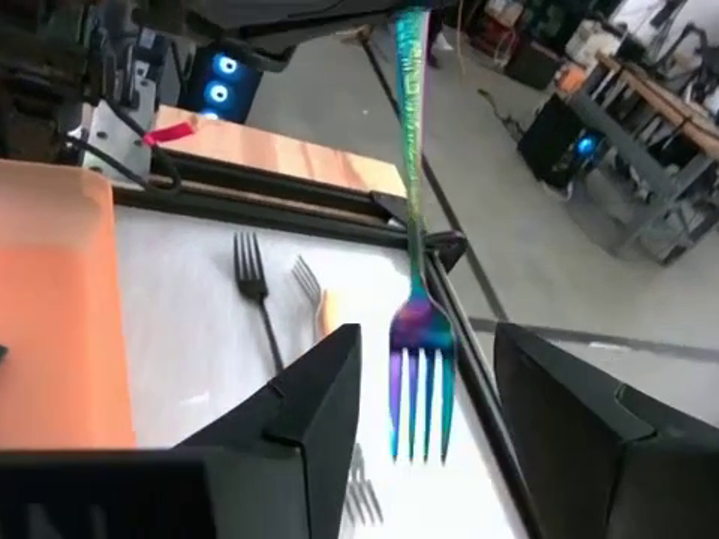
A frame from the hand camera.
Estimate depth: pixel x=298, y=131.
about 248 cm

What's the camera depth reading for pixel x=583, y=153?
about 327 cm

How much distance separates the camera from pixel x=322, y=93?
about 294 cm

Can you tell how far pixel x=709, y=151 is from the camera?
about 257 cm

